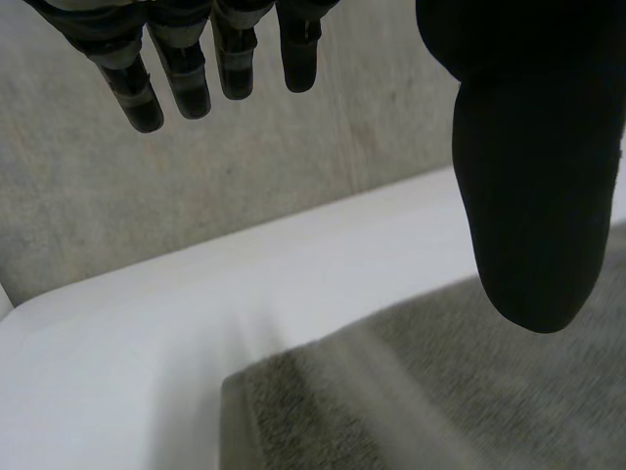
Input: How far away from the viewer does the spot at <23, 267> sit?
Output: Depth: 560 millimetres.
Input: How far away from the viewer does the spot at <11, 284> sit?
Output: Depth: 558 millimetres.
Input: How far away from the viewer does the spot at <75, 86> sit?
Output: Depth: 523 millimetres.
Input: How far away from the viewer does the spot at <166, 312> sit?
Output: Depth: 410 millimetres.
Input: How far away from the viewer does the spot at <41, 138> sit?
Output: Depth: 526 millimetres.
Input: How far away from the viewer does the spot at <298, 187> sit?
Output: Depth: 657 millimetres.
